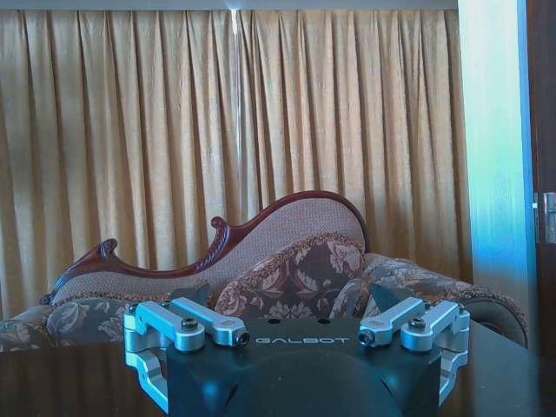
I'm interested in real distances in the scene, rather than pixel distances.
How far off is point (396, 24) from point (334, 272)? -> 1.99 m
How far does the camera sit from point (85, 13)? -> 2.20 m
Point (396, 24) — depth? -> 2.48 m
Can you tell me whether point (334, 272) or point (401, 28) is closer to the camera? -> Point (334, 272)
What's the z-distance of point (303, 159) from the camera? -> 2.42 m
Please give distance of point (85, 13) from point (401, 28). -> 2.19 m
